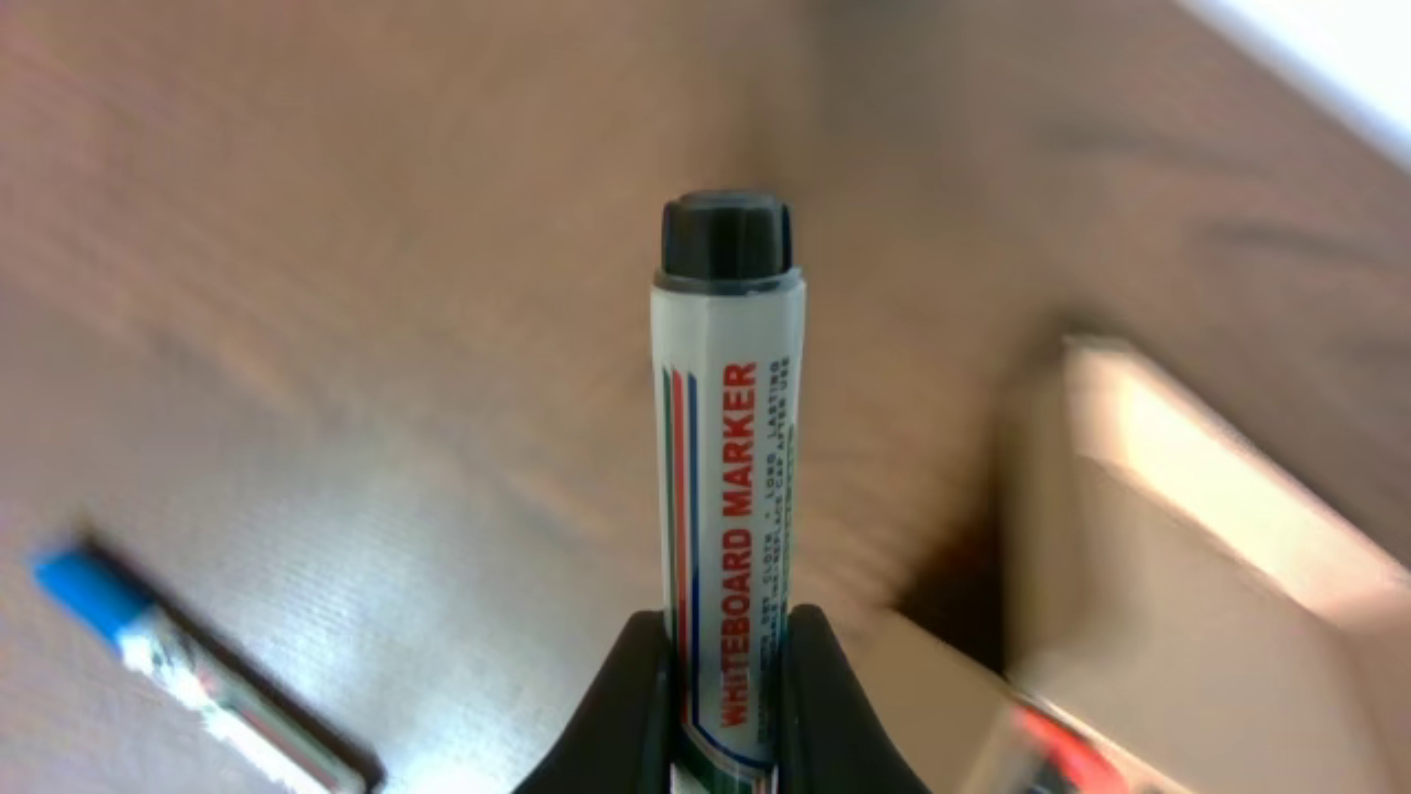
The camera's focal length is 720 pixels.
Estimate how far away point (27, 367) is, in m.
0.23
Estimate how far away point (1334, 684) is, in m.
0.30
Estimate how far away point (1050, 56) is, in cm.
29.9
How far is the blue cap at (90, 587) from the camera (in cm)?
23.8
